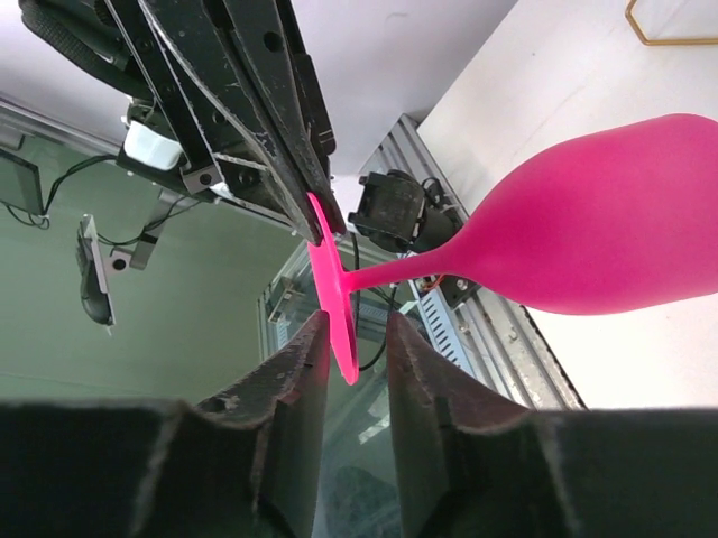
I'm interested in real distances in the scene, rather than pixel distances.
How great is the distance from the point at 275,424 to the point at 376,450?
577mm

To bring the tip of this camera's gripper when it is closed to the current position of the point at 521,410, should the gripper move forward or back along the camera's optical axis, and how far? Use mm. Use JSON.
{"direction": "back", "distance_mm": 78}

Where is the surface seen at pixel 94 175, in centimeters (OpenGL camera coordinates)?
(-45.5, 15.9, -73.7)

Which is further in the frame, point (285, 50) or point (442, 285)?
point (442, 285)

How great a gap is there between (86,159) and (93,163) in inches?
1.01

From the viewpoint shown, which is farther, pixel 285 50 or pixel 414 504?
pixel 285 50

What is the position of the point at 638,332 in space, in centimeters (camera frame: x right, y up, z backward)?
(23.9, -5.5, -37.6)

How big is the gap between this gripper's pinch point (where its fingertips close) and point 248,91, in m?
0.096

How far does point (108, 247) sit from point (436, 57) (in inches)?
27.74

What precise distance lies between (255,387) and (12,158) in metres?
0.643

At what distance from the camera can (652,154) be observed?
0.532 feet

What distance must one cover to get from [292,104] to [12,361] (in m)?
1.540

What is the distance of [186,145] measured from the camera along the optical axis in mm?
211

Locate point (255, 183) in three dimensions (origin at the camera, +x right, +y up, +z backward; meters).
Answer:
(-0.052, 0.042, -0.212)

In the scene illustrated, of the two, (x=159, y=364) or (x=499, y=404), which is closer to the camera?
(x=499, y=404)

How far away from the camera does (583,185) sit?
0.159 meters

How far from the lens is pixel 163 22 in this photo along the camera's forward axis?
162 mm

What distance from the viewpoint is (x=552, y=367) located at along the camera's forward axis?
1.407ft

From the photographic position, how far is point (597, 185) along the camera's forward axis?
15.8cm

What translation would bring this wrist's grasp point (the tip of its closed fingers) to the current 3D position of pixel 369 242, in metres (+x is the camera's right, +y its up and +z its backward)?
(0.014, 0.061, -0.591)

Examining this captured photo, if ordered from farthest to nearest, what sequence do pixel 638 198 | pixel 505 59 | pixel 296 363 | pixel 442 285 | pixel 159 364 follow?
pixel 159 364 → pixel 505 59 → pixel 442 285 → pixel 638 198 → pixel 296 363

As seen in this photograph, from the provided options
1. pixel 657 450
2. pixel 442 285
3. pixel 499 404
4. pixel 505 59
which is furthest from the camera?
pixel 505 59

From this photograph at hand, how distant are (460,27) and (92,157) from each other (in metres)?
0.636

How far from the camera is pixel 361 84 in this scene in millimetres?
745

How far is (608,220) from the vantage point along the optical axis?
0.515 feet

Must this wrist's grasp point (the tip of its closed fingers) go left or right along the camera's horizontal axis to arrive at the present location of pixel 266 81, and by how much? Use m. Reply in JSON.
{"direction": "left", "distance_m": 0.035}

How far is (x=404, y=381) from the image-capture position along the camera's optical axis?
3.81 inches
